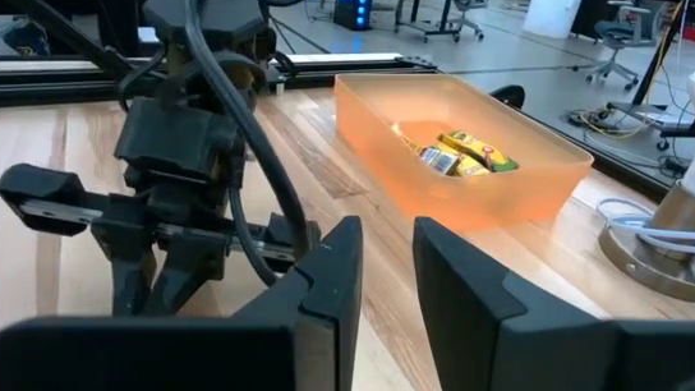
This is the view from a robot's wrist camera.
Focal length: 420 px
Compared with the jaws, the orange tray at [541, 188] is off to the right.
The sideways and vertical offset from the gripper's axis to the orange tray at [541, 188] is 168 millimetres to the right and 102 millimetres down.
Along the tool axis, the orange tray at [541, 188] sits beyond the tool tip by 258 millimetres.
